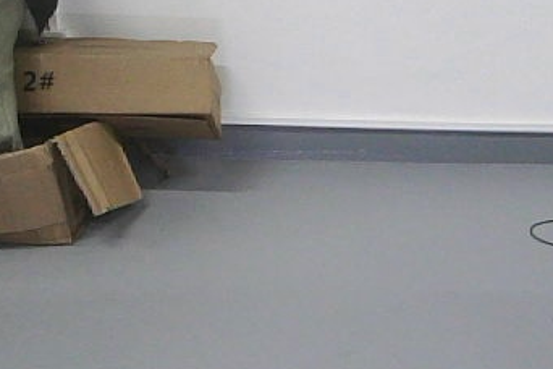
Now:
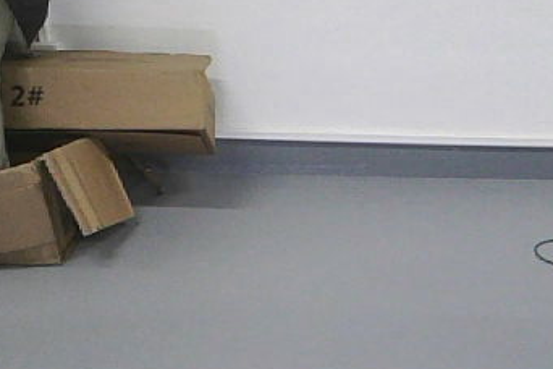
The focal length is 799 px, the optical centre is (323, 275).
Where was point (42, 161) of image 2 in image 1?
[55, 143]
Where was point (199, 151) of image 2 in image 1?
[205, 136]
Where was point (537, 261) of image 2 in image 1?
[533, 241]
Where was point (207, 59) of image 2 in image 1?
[213, 46]
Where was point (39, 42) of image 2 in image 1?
[50, 30]
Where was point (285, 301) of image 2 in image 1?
[289, 278]
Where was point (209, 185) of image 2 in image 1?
[214, 169]
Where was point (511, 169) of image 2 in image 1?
[509, 153]
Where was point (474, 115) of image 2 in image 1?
[472, 101]
